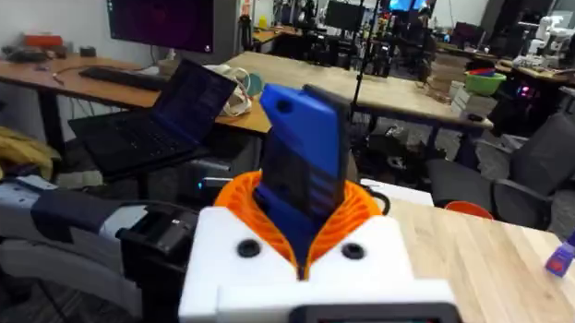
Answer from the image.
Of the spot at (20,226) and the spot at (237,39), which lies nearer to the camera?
The spot at (20,226).
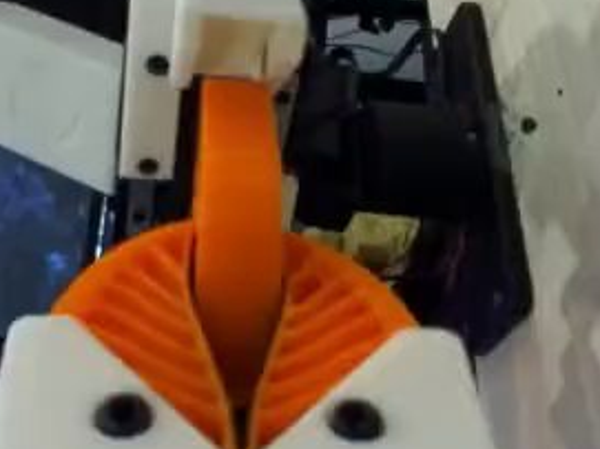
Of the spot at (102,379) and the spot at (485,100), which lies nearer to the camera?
The spot at (102,379).
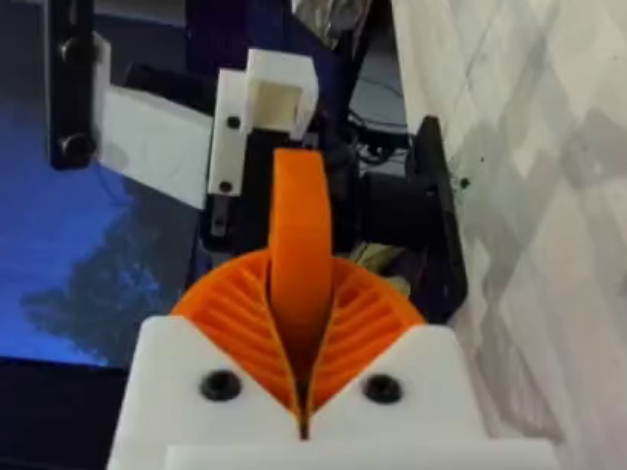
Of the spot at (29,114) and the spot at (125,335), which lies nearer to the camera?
The spot at (125,335).
